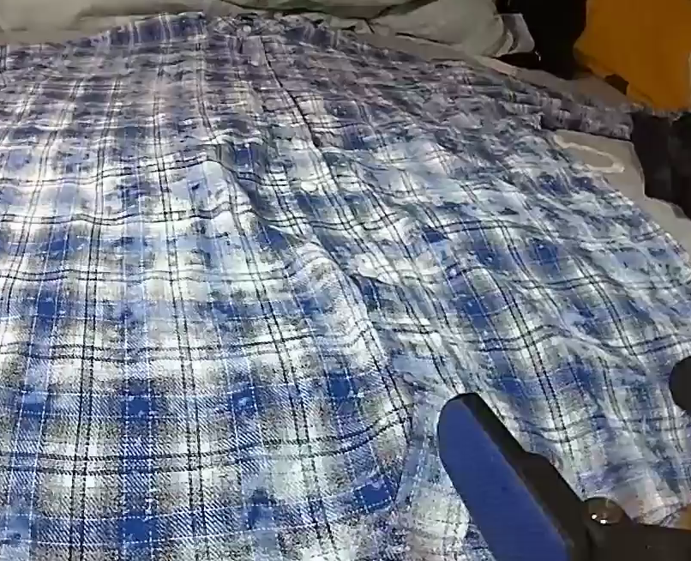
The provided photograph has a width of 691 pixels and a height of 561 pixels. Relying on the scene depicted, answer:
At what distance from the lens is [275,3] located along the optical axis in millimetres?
817

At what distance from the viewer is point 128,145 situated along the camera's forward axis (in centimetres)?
36.2

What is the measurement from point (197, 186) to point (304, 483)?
0.209 meters

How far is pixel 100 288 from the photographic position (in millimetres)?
245

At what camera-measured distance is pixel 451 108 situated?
1.738 ft

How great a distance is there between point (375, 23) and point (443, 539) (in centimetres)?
85.1

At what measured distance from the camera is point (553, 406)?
0.785ft

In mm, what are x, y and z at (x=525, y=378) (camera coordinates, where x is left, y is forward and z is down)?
(-92, 251, 49)

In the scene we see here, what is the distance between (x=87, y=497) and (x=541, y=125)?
554mm

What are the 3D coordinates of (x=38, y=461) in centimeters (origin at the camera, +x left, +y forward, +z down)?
(11.2, 16.7, 7.3)

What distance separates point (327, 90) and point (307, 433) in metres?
0.419

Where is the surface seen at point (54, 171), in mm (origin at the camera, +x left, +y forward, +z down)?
(199, 318, -76)

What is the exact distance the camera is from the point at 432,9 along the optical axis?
85.8cm

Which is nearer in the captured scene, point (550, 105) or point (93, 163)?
point (93, 163)

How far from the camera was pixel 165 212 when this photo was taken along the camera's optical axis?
30.2 cm

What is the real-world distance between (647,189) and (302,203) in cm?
35.1

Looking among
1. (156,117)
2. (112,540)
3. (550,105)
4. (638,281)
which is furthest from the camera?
(550,105)

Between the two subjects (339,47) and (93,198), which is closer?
(93,198)

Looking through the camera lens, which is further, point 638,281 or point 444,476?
point 638,281

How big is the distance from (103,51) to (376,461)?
1.924ft

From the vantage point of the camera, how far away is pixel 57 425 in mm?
182

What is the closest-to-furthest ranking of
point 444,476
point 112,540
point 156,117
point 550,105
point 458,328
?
point 112,540 → point 444,476 → point 458,328 → point 156,117 → point 550,105

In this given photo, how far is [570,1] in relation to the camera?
3.213 feet
